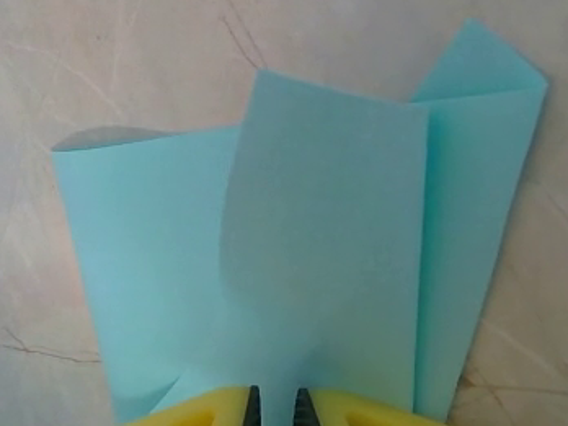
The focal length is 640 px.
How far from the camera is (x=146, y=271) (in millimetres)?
103

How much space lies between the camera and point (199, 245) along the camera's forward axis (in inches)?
3.72

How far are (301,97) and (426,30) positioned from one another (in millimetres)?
17

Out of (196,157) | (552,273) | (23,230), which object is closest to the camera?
(552,273)

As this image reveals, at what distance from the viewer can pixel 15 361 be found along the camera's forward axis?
0.459 ft

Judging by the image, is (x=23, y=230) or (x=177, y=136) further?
(x=23, y=230)

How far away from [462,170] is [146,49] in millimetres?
49

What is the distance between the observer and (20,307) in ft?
0.433

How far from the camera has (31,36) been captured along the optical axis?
10.5cm

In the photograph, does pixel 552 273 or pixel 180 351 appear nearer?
pixel 552 273

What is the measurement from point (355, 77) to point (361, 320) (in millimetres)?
30

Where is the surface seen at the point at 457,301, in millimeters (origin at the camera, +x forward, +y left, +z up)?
(74, -20, -10)

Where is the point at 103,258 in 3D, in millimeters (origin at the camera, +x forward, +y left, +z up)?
(109, 31, -8)

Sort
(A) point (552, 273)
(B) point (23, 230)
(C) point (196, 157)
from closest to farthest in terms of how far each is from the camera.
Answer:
(A) point (552, 273), (C) point (196, 157), (B) point (23, 230)

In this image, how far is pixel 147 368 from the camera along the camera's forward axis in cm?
11.2

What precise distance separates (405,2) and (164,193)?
4.6 cm

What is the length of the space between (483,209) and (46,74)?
75 millimetres

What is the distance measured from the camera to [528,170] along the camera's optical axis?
6.6 cm

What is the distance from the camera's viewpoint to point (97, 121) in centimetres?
10.2

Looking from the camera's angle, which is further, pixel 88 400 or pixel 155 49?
pixel 88 400

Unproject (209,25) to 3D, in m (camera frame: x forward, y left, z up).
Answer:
(0.084, 0.010, 0.025)

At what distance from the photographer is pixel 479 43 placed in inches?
2.55
